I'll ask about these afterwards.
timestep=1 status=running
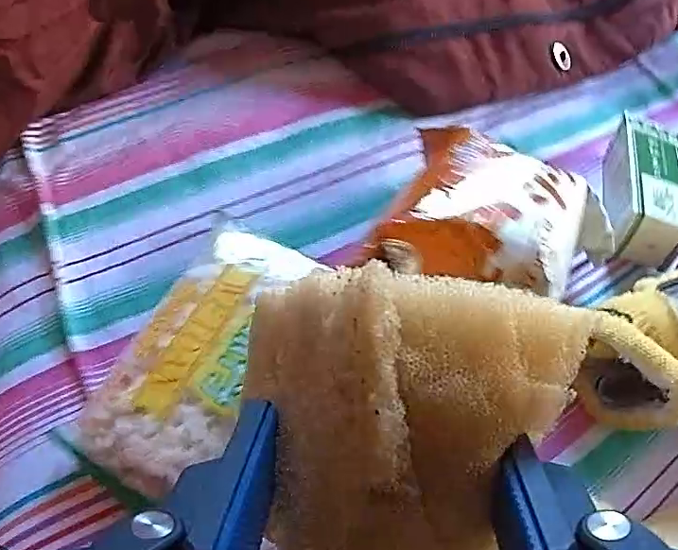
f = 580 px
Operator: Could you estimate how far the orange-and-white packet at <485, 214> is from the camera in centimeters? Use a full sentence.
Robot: Seen from the camera, the orange-and-white packet at <485, 214> lies at a depth of 16.4 centimeters.
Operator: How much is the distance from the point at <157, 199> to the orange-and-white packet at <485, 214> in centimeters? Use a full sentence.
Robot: The Euclidean distance from the point at <157, 199> to the orange-and-white packet at <485, 214> measures 13.3 centimeters.
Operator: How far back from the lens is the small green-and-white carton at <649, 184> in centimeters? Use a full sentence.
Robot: The camera is separated from the small green-and-white carton at <649, 184> by 22.2 centimeters.
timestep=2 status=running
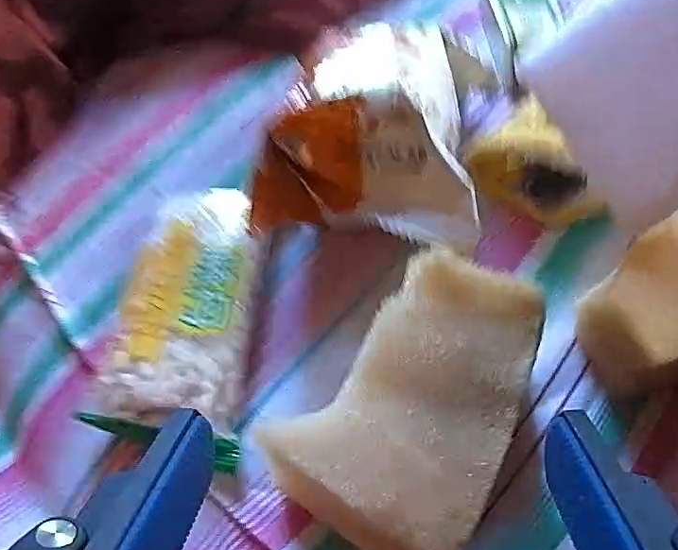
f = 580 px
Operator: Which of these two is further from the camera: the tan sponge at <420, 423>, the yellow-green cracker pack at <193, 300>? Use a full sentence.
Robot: Between the tan sponge at <420, 423> and the yellow-green cracker pack at <193, 300>, the object deeper in the scene is the yellow-green cracker pack.
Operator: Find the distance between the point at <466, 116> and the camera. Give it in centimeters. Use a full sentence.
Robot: The camera is separated from the point at <466, 116> by 25.0 centimeters.
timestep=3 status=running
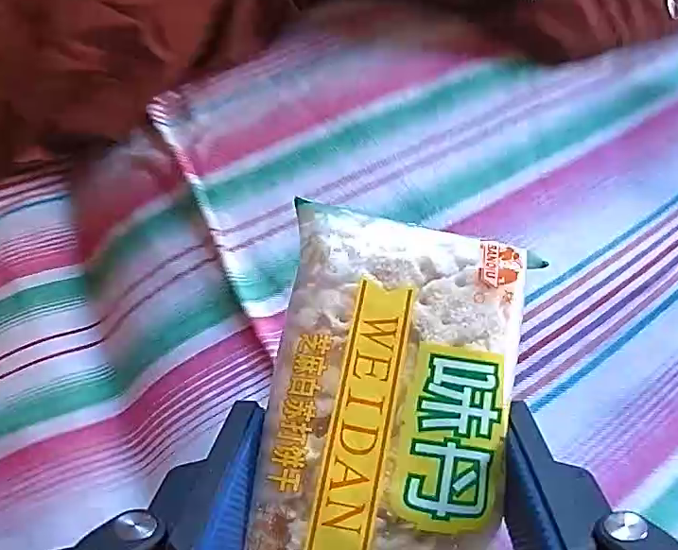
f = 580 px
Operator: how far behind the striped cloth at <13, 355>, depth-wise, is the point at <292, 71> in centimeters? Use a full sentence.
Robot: In this image, the point at <292, 71> is behind the striped cloth at <13, 355> by roughly 6.8 centimeters.
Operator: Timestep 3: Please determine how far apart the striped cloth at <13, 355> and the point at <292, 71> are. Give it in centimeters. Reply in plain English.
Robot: Straight-line distance, the striped cloth at <13, 355> to the point at <292, 71>: 17.2 centimeters.
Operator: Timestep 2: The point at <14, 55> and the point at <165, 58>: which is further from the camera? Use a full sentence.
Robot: Ranking the point at <14, 55> and the point at <165, 58> by depth, the farther comes out as the point at <165, 58>.
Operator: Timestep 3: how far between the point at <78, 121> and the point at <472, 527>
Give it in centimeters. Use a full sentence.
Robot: The actual distance between the point at <78, 121> and the point at <472, 527> is close to 20.6 centimeters.
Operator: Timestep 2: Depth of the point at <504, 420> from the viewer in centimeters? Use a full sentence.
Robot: By my estimate, the point at <504, 420> is 13.1 centimeters from the camera.
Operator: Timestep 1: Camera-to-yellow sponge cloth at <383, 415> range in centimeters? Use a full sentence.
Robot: The estimated depth of the yellow sponge cloth at <383, 415> from the camera is 9.1 centimeters.
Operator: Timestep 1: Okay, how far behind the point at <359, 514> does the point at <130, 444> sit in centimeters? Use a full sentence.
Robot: The extra depth of the point at <130, 444> over the point at <359, 514> is 5.7 centimeters.
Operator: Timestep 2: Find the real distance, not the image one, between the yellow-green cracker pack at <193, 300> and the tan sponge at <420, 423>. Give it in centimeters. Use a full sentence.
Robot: The estimated distance from the tan sponge at <420, 423> to the yellow-green cracker pack at <193, 300> is 9.9 centimeters.
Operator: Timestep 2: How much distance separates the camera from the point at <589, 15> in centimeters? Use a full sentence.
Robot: The point at <589, 15> sits 13.0 centimeters from the camera.
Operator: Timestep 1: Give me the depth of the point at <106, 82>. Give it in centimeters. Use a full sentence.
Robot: Seen from the camera, the point at <106, 82> lies at a depth of 25.5 centimeters.
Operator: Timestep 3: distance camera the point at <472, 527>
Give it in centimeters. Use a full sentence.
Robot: The camera is separated from the point at <472, 527> by 9.6 centimeters.
